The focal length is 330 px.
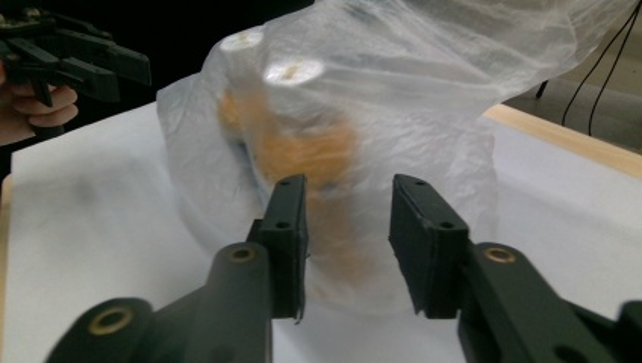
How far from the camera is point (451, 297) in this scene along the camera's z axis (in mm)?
77

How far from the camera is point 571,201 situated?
0.932 feet

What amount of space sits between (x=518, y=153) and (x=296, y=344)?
287 millimetres

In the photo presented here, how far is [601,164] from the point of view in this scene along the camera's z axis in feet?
1.025

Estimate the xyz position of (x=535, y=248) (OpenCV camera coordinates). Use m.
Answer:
(0.168, 0.053, 0.255)

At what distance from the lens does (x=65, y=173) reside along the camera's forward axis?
404mm

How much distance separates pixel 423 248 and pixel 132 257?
293mm

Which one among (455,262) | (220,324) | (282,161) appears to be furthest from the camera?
(282,161)

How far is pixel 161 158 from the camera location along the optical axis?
40.4 centimetres

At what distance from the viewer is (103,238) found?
0.317 meters

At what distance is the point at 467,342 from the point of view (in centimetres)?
6.9

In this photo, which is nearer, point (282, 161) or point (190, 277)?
point (282, 161)

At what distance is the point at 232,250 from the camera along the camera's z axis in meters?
0.072

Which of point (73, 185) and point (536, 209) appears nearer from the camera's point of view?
point (536, 209)

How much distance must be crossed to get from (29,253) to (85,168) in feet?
0.416

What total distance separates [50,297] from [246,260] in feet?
1.000

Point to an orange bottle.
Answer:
(303, 142)

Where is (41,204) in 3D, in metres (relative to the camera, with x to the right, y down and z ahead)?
(-0.312, 0.027, 0.365)
